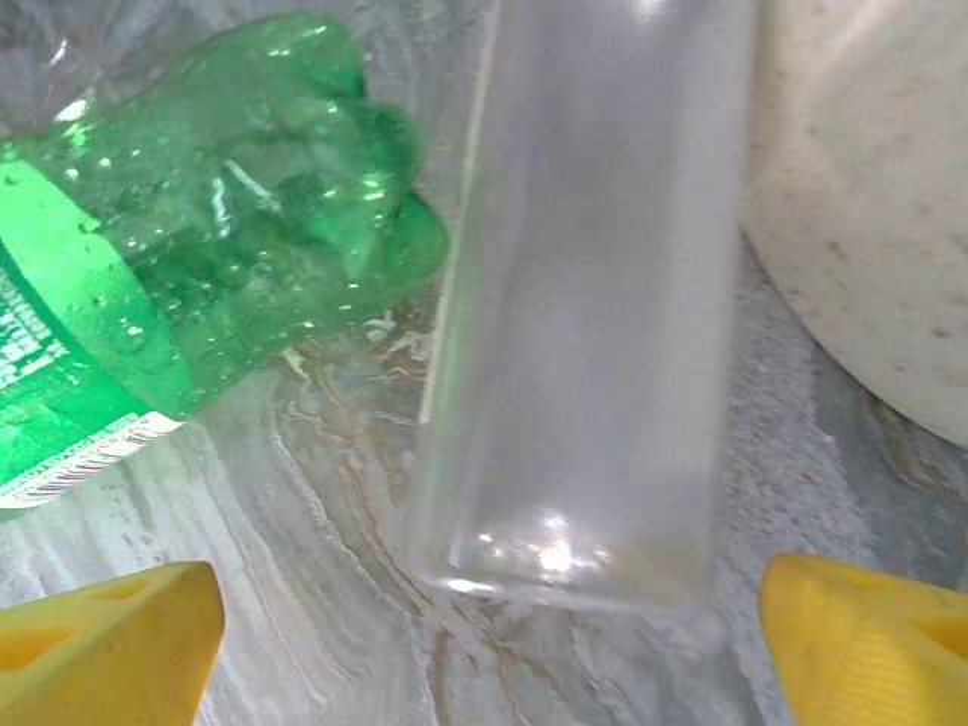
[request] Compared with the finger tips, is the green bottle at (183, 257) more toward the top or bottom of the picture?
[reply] top
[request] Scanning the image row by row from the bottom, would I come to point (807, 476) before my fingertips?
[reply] no
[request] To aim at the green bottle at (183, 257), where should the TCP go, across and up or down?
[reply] left by 5.0 cm, up by 4.7 cm
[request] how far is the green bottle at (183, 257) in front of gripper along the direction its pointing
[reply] 2.4 cm
